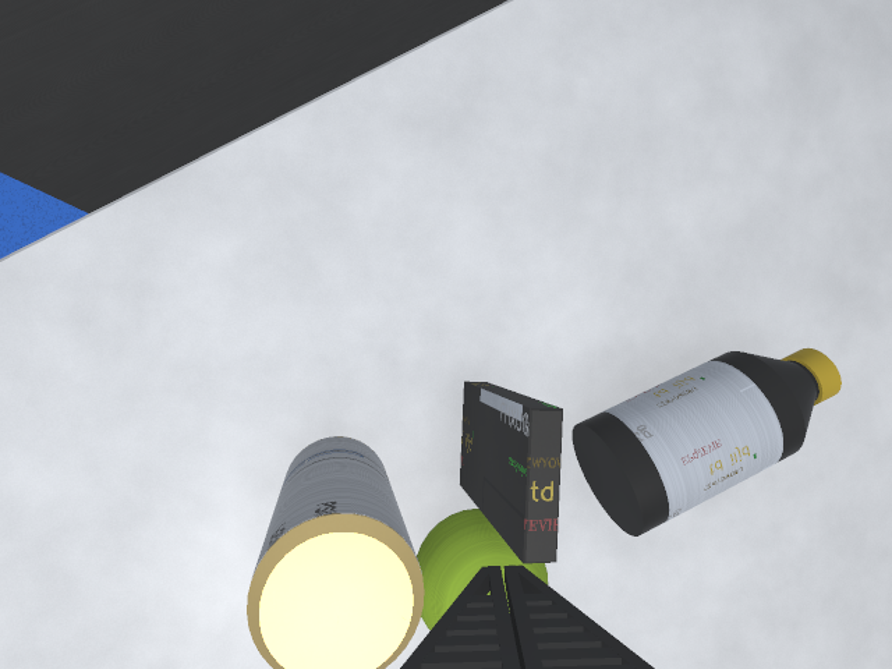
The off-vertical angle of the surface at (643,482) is 82 degrees.
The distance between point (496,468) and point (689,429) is 10.1 cm.
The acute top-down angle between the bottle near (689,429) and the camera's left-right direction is 23 degrees.
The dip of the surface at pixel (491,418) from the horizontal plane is 90 degrees.
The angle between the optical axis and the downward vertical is 11 degrees.
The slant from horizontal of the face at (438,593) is 50 degrees.
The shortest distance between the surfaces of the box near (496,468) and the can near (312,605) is 4.0 cm.
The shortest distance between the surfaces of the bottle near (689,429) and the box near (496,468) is 4.4 cm.
